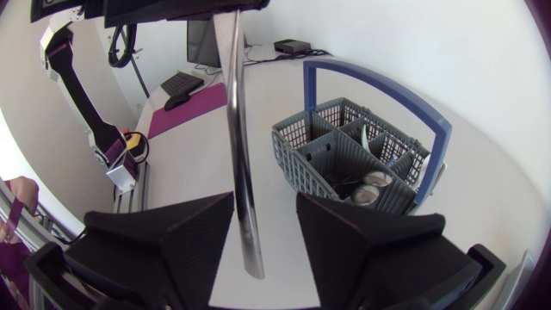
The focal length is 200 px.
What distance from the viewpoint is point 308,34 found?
3.262 feet

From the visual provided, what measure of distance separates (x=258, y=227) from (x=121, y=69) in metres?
2.864

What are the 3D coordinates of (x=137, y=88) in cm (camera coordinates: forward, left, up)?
(224.1, 184.0, 80.3)

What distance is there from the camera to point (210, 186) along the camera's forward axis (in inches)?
15.30

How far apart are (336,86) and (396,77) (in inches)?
10.54

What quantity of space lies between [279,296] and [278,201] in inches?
6.51

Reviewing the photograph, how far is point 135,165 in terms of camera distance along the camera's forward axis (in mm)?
407

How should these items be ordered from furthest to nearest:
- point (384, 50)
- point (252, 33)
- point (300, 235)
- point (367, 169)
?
1. point (252, 33)
2. point (384, 50)
3. point (300, 235)
4. point (367, 169)

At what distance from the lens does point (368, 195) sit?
0.168 m

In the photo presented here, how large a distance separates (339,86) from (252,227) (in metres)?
0.625

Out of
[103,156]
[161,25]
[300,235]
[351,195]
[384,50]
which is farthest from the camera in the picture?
[161,25]

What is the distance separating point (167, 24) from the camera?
1929mm

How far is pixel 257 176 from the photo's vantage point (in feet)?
1.263

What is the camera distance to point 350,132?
0.955 feet

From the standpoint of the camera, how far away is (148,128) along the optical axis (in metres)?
0.666

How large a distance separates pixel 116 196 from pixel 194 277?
1.434 feet

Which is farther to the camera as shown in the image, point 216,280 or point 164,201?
point 164,201

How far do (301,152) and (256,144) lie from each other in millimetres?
209

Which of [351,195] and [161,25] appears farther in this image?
[161,25]

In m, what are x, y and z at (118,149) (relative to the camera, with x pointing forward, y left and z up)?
(0.342, 0.331, -0.010)

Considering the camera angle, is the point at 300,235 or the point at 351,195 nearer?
the point at 351,195

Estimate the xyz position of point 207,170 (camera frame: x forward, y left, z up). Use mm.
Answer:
(427, 137, -57)

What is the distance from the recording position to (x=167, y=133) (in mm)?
597
